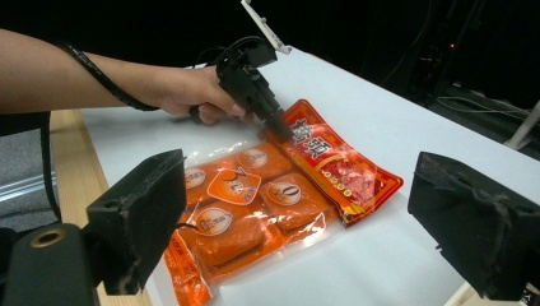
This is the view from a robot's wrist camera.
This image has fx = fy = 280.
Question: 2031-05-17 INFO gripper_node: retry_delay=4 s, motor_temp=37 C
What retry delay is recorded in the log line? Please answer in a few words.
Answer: 4 s

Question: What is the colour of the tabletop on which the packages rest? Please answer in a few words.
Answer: White

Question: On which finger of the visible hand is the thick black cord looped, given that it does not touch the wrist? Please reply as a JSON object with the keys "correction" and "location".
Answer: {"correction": "The black cord is looped around the wrist rather than a finger.", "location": "wrist"}

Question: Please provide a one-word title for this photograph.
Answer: Packages

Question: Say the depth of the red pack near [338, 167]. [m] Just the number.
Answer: 0.337

